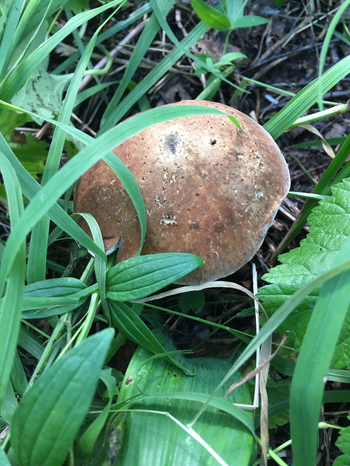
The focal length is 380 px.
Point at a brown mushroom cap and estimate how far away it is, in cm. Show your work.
Position in the image: (192, 191)
Opposite edges: (74, 210), (289, 174)
Size in pixels = √((289 − 74)² + (210 − 174)²) = 218 px
Actual size ≈ 12.3 cm
Depth = focal length × actual size ÷ size in pixels = 380 × 12.3 ÷ 218 = 21.4 cm
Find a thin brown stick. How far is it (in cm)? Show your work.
Position in the image: (257, 368)
Opposite edges: (222, 397), (289, 334)
Size in pixels = √((289 − 222)² + (397 − 334)²) = 92 px
Actual size ≈ 4.4 cm
Depth = focal length × actual size ÷ size in pixels = 380 × 4.4 ÷ 92 = 18.2 cm
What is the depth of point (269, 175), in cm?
21.9
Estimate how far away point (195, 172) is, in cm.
20.9
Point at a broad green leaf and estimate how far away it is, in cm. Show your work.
Position in the image: (148, 274)
Opposite edges: (106, 288), (200, 258)
Size in pixels = √((200 − 106)² + (288 − 258)²) = 99 px
Actual size ≈ 4.9 cm
Depth = focal length × actual size ÷ size in pixels = 380 × 4.9 ÷ 99 = 18.8 cm
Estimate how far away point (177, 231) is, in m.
0.208
